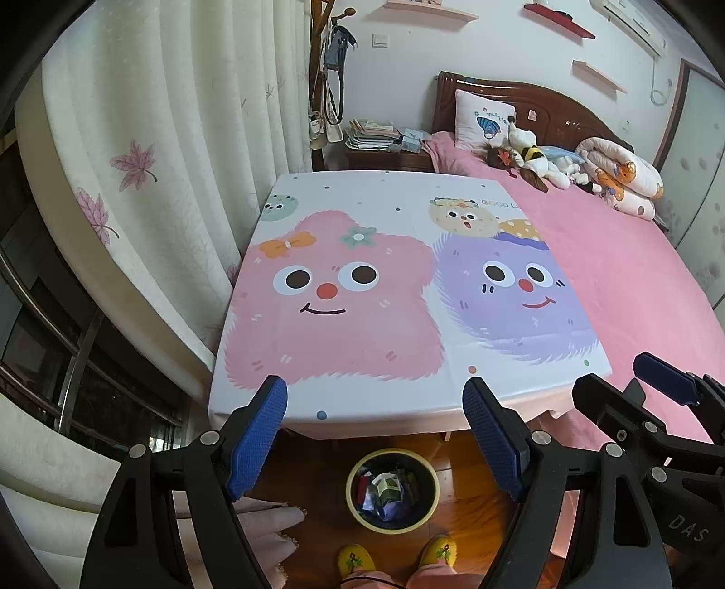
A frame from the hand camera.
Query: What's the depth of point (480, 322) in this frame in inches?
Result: 20.5 inches
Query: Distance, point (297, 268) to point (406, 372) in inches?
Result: 12.7 inches
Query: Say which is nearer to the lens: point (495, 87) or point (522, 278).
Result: Point (522, 278)
